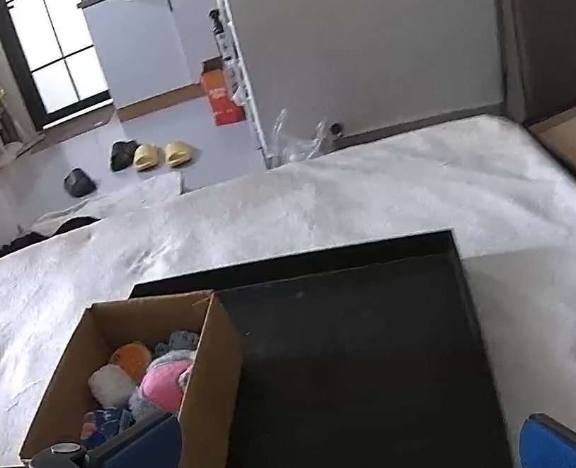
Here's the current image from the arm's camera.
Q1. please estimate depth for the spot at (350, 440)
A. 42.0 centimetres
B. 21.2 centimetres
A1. A

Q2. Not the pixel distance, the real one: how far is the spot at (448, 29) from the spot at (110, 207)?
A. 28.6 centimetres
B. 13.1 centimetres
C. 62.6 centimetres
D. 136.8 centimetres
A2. D

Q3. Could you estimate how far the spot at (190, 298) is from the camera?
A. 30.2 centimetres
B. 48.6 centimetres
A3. B

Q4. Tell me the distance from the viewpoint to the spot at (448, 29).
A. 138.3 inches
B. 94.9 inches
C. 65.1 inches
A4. C

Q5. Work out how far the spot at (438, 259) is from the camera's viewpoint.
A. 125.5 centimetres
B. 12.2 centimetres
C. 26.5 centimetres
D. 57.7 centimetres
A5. D

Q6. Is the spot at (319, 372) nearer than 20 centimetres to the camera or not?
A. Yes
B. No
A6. B

